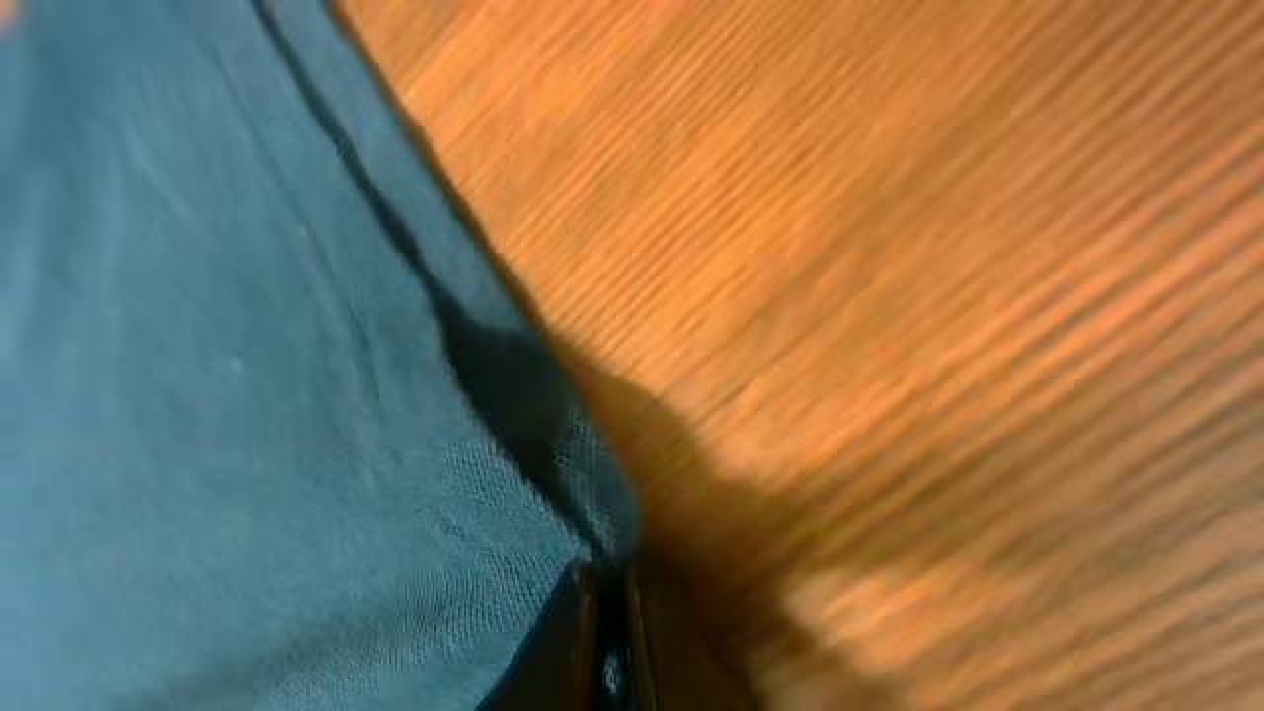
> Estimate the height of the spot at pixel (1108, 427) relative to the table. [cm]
roughly 0.0 cm
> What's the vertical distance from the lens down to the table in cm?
roughly 9.8 cm
